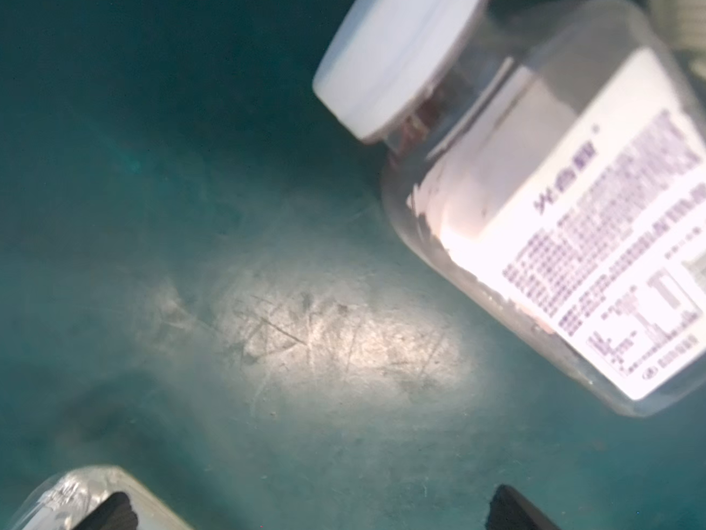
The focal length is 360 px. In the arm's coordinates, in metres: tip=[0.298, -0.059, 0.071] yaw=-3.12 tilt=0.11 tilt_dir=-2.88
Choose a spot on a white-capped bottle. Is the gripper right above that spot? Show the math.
White-capped bottle: pixel (581, 232)
Going straight down, the gripper lands at: (287, 357)
Gap right in the picture ≈ 0.072 m
Gap up in the picture ≈ 0.061 m
Picture right, in the arm's axes = (cos(yaw), sin(yaw)) = (cos(-3.12), sin(-3.12)) = (-1.000, -0.022)
Picture up, in the arm's axes = (-sin(yaw), cos(yaw)) = (0.022, -1.000)
Move = gap right × picture right + gap up × picture up = 0.072 × (-1.000, -0.022) + 0.061 × (0.022, -1.000) = (-0.071, -0.063) m
Goal = tip + move = (0.298, -0.059) + (-0.071, -0.063) = (0.227, -0.122) m
Distance to move = √((-0.071)² + (-0.063)²) = 0.095 m
Lined up (within 0.02 m)? 0.095 ≥ 0.02, so no
